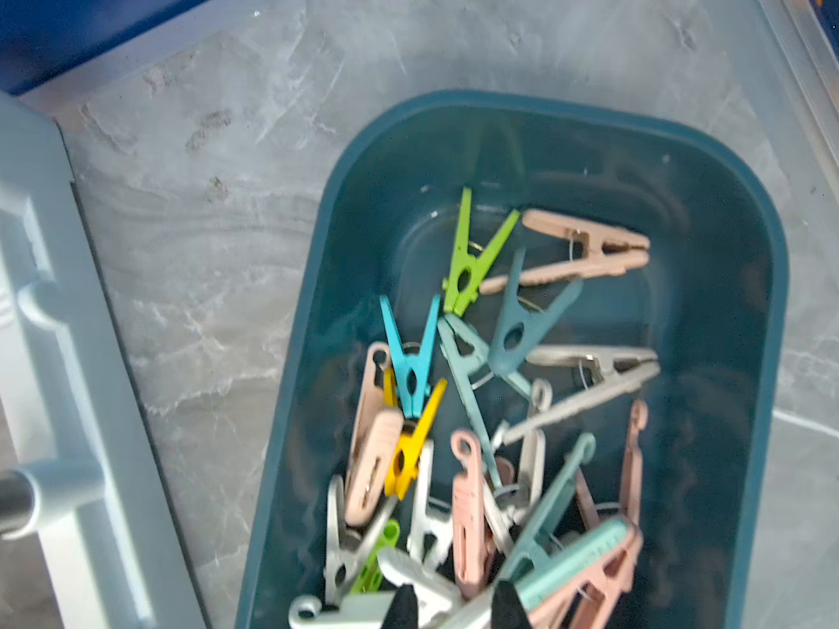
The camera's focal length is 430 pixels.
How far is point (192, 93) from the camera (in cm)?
24.0
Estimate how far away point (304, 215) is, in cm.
22.8
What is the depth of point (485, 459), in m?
0.20
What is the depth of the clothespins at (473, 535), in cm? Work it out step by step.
True size: about 6.8 cm
Edge pixels: (471, 432), (475, 595)
Apparent size = sqrt((475 - 471)^2 + (595 - 432)^2) = 163 px
Distance = focal length * true size / apparent size = 430 * 6.8 / 163 = 17.9 cm
